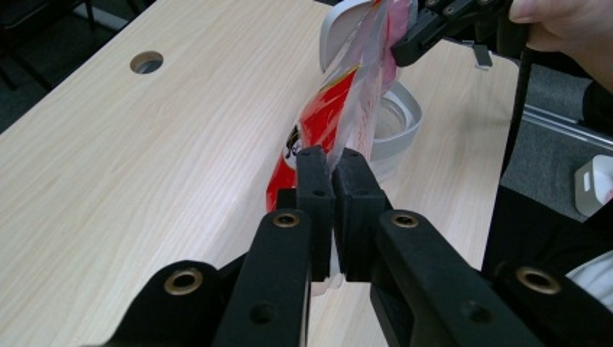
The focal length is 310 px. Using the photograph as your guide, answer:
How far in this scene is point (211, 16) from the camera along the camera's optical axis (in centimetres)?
52.3

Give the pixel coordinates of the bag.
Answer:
(347, 101)

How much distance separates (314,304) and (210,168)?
0.199 m

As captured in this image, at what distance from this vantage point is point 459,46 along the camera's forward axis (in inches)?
19.48

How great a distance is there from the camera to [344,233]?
0.282 feet

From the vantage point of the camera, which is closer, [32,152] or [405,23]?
[405,23]

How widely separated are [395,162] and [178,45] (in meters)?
0.379

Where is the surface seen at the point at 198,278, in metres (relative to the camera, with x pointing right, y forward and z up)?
(-0.021, 0.061, -0.020)

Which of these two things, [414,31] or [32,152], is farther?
[32,152]

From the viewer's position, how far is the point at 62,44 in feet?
4.649

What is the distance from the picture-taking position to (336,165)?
108 millimetres

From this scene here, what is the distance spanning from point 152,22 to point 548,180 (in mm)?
1264

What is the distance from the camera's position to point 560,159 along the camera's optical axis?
1.123 meters

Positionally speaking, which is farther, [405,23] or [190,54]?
[190,54]

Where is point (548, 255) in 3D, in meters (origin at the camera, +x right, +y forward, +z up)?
(0.314, 0.403, -0.105)

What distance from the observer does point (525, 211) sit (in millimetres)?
448

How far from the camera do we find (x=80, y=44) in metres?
1.420

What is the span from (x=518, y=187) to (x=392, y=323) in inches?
48.07
